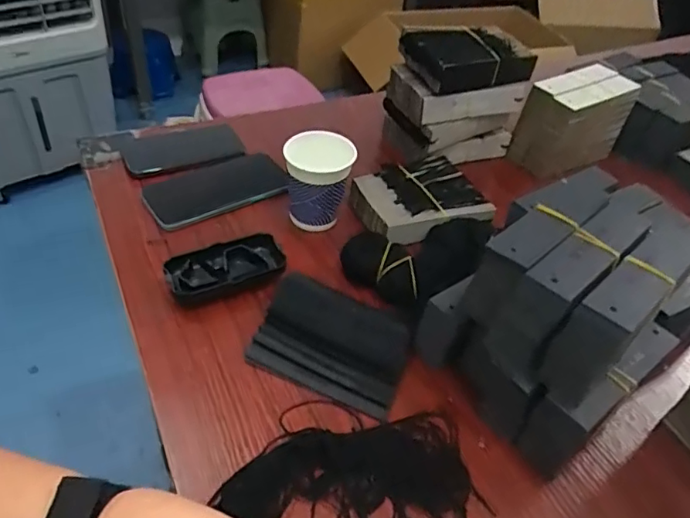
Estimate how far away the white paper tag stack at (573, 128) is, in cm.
70.2
